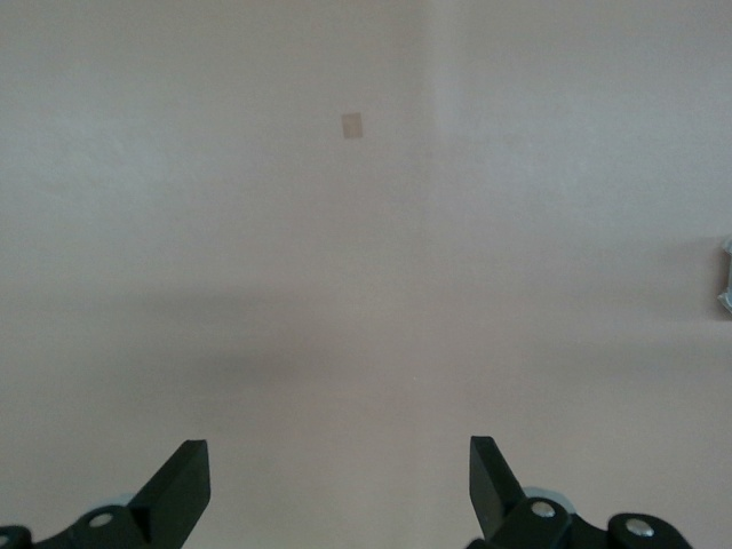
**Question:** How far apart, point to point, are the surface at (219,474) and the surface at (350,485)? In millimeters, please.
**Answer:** 184

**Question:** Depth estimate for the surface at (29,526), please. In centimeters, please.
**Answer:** 63.1

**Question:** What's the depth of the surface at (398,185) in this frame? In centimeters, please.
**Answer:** 54.4

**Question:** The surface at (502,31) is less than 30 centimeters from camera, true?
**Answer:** no

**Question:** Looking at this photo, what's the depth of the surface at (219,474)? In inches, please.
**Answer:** 24.1

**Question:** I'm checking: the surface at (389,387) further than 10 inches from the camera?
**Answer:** yes

